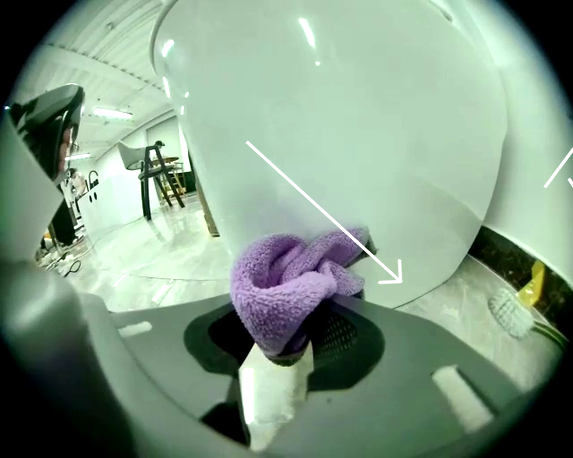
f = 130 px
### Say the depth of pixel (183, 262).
34.1 cm

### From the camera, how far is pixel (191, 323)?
4.2 cm

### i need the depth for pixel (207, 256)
36.5 cm

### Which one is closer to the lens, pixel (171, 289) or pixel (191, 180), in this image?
pixel (171, 289)

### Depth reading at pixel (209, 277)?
28.7 cm

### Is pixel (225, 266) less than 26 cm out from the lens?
no

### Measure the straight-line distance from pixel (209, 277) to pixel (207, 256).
9.7 cm

